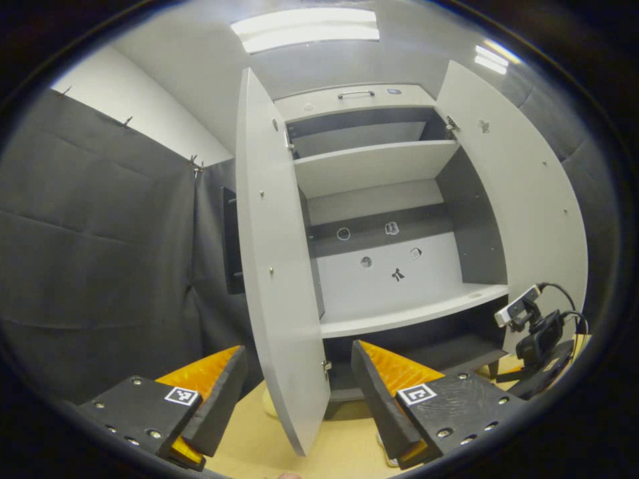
Depth estimate for the open shoe cabinet located at <379, 166>, please.
Maybe 59.1 centimetres.

Depth estimate for point <251, 310>, please.
Maybe 17.7 centimetres.

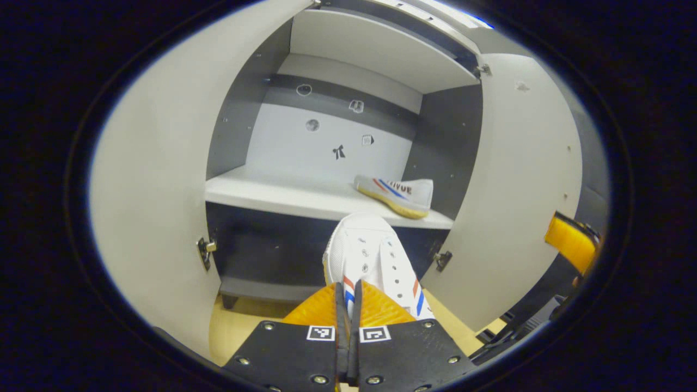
Depth estimate for point <329, 323>, please.
Maybe 6.8 centimetres.

Depth estimate for point <288, 325>, please.
Maybe 5.7 centimetres.

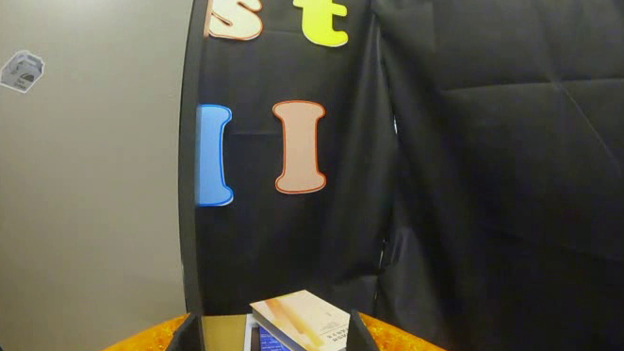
Depth estimate for point <93, 225>, please.
Maybe 22.3 centimetres.

Depth estimate for point <411, 120>, please.
Maybe 89.7 centimetres.

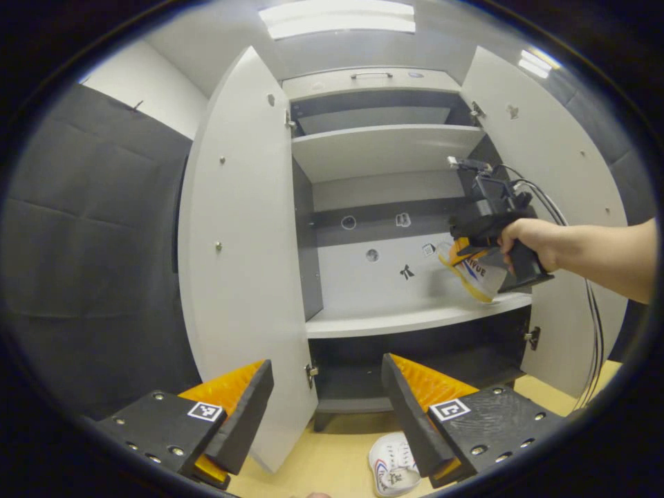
Depth estimate for the shoe cabinet located at <398, 207>, please.
Maybe 62.5 centimetres.

Depth estimate for point <284, 120>, please.
Maybe 42.6 centimetres.

